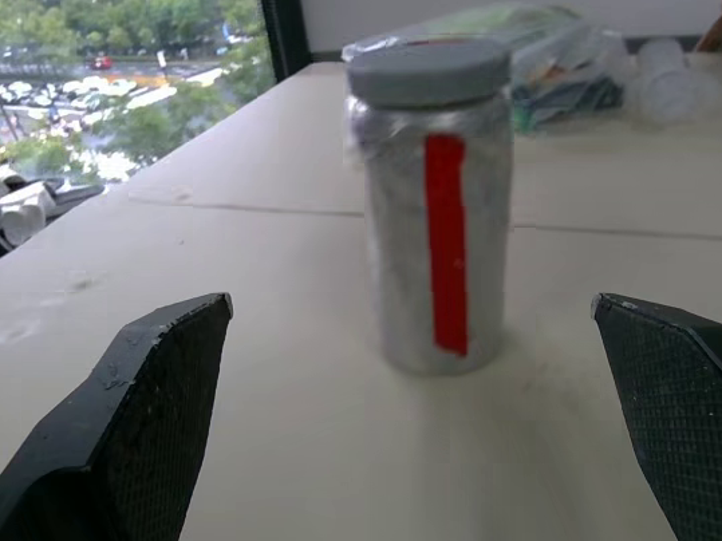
farther target (point (118, 202), point (267, 22)) - Point (267, 22).
point (714, 538) or point (423, 129) farther away - Point (423, 129).
pixel of the jar - (434, 210)
lid in frame - Yes.
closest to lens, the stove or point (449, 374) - Stove not visible.
